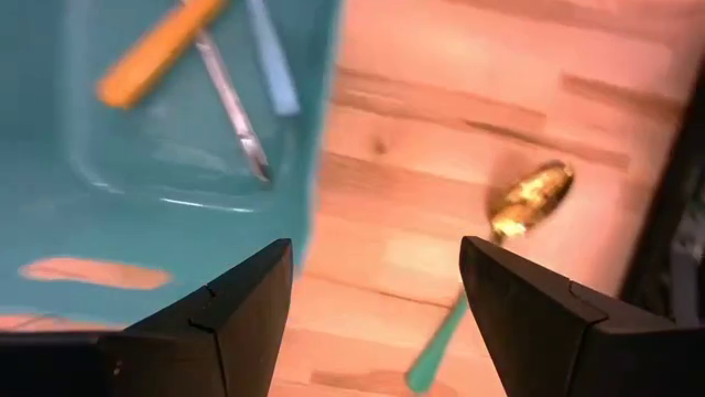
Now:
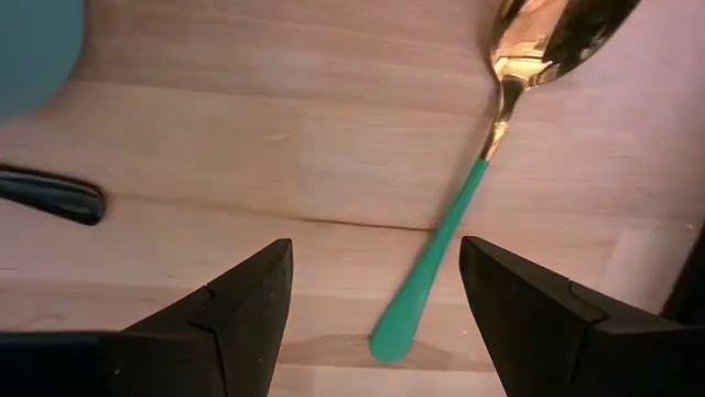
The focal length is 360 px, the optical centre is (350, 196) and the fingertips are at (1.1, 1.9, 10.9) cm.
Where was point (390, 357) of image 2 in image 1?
[419, 389]
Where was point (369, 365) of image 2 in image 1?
[405, 393]
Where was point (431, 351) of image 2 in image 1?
[444, 387]
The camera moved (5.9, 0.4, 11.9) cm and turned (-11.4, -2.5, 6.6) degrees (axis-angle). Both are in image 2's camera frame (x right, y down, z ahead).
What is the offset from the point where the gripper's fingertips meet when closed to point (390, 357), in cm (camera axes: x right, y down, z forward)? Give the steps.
Same point in image 1: (419, 389)
Lens distortion: small
Without the rotation = (419, 389) rotated by (11.4, 2.5, -6.6) degrees = (446, 297)
Disparity in y = 297 - 357 = -60 px
Pixels from centre = 297 - 196 = 101 px
Depth = (focal length * move down - pixels from centre * move ahead) / disparity = (360 * 0.4 - 101 * 11.9) / (-60) = (144 - 1201.9) / (-60) = -1057.9 / (-60) = 17.6 cm
Right of the camera = (x - centre x) * depth / focal length = (390 - 350) * 17.6 / 360 = 2.0 cm
Down from the camera = (y - centre y) * depth / focal length = (357 - 196) * 17.6 / 360 = 7.9 cm
Offset = (right, down, depth) - fingertips = (2.0, 7.9, 17.6) - (1.1, 1.9, 10.9) = (0.9, 6.0, 6.7) cm
Between the fingers? no
